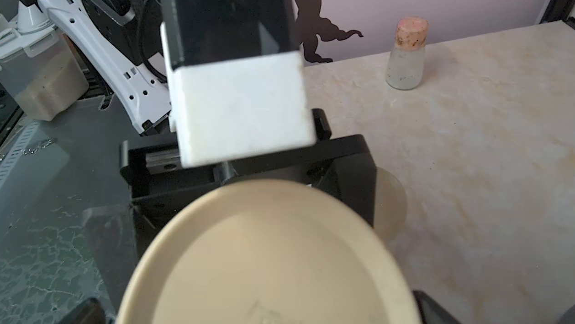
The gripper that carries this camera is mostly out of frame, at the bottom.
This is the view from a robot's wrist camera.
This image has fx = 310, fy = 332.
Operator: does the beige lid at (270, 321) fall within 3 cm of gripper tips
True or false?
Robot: True
